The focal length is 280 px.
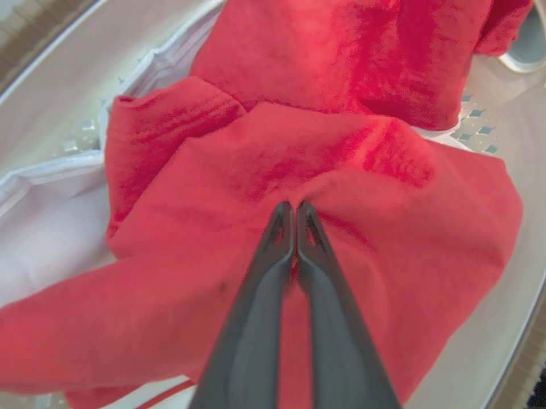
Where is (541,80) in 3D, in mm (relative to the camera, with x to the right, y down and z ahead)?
(149, -69, 137)

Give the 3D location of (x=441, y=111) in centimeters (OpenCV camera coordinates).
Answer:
(10.3, -5.7, 16.1)

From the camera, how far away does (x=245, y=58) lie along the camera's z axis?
0.131 m

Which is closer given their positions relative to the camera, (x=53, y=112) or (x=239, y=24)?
(x=53, y=112)

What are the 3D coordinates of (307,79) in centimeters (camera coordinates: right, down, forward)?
(1.8, -6.3, 13.5)

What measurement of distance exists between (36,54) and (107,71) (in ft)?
0.091

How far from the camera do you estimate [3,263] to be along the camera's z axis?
0.353 ft

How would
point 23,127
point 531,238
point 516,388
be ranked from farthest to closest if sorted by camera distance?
point 531,238
point 516,388
point 23,127

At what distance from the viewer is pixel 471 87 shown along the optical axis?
16.4cm

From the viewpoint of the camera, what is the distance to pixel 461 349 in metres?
0.148

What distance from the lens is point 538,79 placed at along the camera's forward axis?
13.8cm

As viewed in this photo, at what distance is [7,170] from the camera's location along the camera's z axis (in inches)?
3.95

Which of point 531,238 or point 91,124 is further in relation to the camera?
point 531,238

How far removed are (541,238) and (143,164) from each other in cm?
21.3

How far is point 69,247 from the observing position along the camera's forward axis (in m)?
0.133

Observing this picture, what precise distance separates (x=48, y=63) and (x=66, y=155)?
40mm

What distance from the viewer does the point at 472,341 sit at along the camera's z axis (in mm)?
146

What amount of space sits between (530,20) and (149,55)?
18.5cm

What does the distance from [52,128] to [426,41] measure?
170mm

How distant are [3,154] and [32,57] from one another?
0.035 meters

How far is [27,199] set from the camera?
0.111 meters

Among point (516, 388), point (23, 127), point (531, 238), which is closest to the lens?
point (23, 127)

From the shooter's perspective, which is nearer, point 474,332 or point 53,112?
point 53,112
